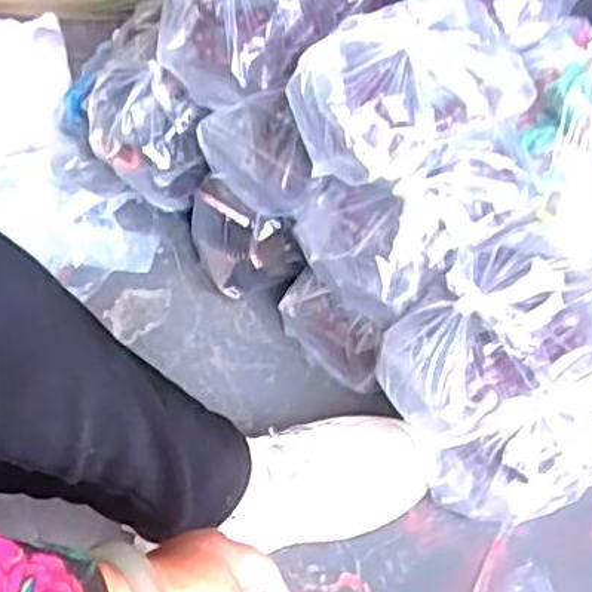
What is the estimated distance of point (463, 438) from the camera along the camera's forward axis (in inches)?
24.43

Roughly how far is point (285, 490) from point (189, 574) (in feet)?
0.83

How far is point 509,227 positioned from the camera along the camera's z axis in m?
0.65

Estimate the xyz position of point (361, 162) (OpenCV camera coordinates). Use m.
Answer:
(0.044, -0.090, 0.593)

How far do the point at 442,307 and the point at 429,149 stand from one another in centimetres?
11.2

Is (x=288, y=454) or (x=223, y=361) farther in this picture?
(x=223, y=361)

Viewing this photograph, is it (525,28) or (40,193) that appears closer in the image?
(525,28)

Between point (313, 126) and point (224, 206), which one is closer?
point (313, 126)

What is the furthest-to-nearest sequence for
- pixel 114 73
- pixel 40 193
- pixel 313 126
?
pixel 40 193
pixel 114 73
pixel 313 126

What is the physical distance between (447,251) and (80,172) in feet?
1.38

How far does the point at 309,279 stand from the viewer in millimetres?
743

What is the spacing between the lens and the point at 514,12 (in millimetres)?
665

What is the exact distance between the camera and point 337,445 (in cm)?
65.9

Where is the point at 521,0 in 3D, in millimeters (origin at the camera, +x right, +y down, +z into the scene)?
(168, -219, 661)

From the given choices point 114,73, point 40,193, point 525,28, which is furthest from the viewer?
point 40,193

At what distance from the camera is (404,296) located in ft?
2.16

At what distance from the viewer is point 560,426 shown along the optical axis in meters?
0.64

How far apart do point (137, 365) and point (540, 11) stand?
41.6cm

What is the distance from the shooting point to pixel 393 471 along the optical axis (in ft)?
2.20

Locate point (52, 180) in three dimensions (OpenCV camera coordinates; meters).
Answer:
(-0.242, -0.115, 0.877)

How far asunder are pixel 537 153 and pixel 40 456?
1.474ft

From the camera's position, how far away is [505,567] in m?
0.67

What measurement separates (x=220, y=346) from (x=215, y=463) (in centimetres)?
22.7
